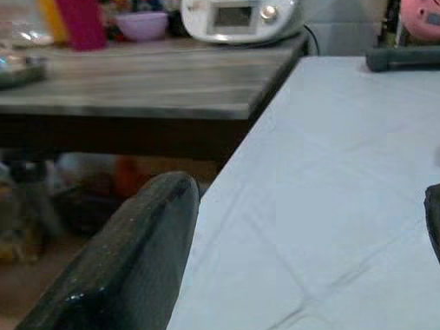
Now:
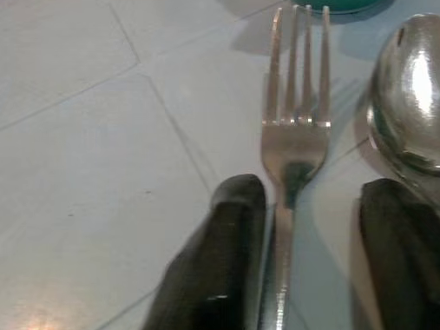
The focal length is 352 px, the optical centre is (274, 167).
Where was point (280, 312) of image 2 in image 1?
out of view
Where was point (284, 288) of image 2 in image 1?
out of view
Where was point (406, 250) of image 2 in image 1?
on the gripper
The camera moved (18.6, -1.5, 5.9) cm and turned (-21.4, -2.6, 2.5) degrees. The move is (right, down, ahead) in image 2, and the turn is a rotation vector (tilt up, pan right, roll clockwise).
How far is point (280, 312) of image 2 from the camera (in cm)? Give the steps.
Same point in image 1: out of view, so can't triangulate
Depth ≈ 8.7 cm
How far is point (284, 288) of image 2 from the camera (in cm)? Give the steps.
Same point in image 1: out of view, so can't triangulate
Depth ≈ 8.9 cm
